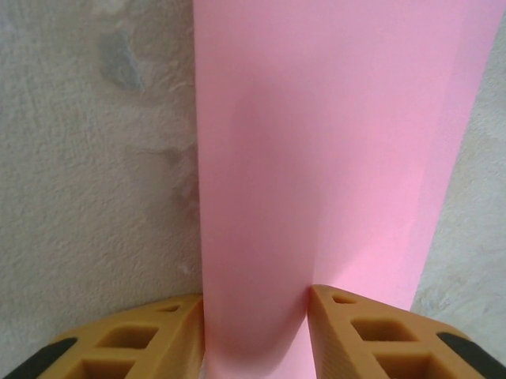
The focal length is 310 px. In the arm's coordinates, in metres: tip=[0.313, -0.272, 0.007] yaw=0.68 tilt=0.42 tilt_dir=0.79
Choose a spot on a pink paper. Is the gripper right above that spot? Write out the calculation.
Pink paper: at (334, 104)
Going straight down, the gripper lands at: (252, 299)
Error right in the picture ≈ 0.022 m
Error up in the picture ≈ 0.056 m
Picture right, in the arm's axes = (cos(yaw), sin(yaw)) = (cos(0.68), sin(0.68)) = (0.778, 0.629)
Picture up, in the arm's axes = (-sin(yaw), cos(yaw)) = (-0.629, 0.778)
Move = error right × picture right + error up × picture up = 0.022 × (0.778, 0.629) + 0.056 × (-0.629, 0.778) = (-0.018, 0.057) m
New position = tip + move = (0.313, -0.272) + (-0.018, 0.057) = (0.295, -0.215) m
Length of the move = √((-0.018)² + 0.057²) = 0.060 m
Lined up (within 0.02 m)? 0.060 ≥ 0.02, so no
